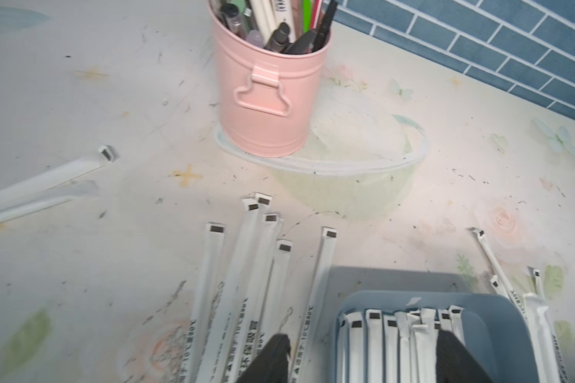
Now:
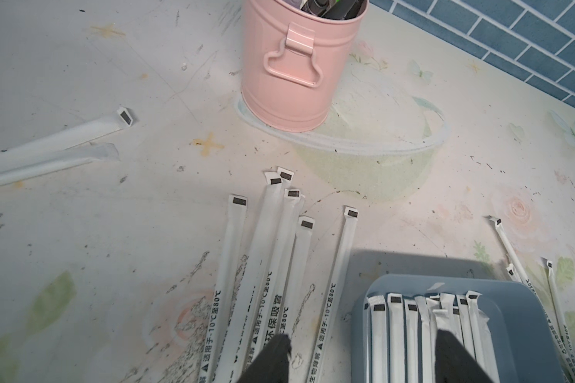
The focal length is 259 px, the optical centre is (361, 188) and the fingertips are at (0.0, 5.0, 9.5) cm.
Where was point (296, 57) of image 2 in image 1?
[265, 90]
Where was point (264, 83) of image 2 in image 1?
[238, 115]
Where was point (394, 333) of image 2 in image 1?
[372, 350]
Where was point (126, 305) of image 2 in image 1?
[101, 339]
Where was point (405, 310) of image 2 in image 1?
[384, 326]
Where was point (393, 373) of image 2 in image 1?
out of view
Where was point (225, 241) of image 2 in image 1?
[201, 270]
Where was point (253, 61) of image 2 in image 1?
[227, 95]
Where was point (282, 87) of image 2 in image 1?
[255, 118]
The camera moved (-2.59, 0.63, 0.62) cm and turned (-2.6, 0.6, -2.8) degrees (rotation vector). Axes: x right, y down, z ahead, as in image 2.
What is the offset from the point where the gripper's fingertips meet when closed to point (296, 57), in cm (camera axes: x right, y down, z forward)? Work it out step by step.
Same point in image 1: (265, 90)
Lens distortion: small
With the camera's turn undone = (265, 90) rotated by (2.6, -0.6, 2.8) degrees = (265, 71)
Shift in x = 265 - 296 = -31 px
Pixels from centre = 265 - 361 = -96 px
Depth = (focal length * move right - pixels from centre * move ahead) / shift = (259 * (-2.59) - (-96) * 0.62) / (-31) = (-670.81 - (-59.52)) / (-31) = -611.29 / (-31) = 19.7 cm
Right of the camera ~ -4.9 cm
Down from the camera ~ -9.3 cm
Offset = (right, down, depth) - fingertips = (-4.9, -9.3, 19.7) - (0.0, 5.0, 9.5) = (-4.9, -14.3, 10.2) cm
Would the fingertips close on that exact spot? no
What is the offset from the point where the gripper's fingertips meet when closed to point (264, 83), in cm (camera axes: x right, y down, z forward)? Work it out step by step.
Same point in image 1: (238, 115)
Lens distortion: small
With the camera's turn undone = (238, 115) rotated by (2.6, -0.6, 2.8) degrees = (237, 96)
Shift in x = 237 - 264 = -27 px
Pixels from centre = 237 - 361 = -124 px
Depth = (focal length * move right - pixels from centre * move ahead) / shift = (259 * (-2.59) - (-124) * 0.62) / (-27) = (-670.81 - (-76.88)) / (-27) = -593.93 / (-27) = 22.0 cm
Right of the camera ~ -8.3 cm
Down from the camera ~ -8.3 cm
Offset = (right, down, depth) - fingertips = (-8.3, -8.3, 22.0) - (0.0, 5.0, 9.5) = (-8.3, -13.3, 12.5) cm
Would the fingertips close on that exact spot? no
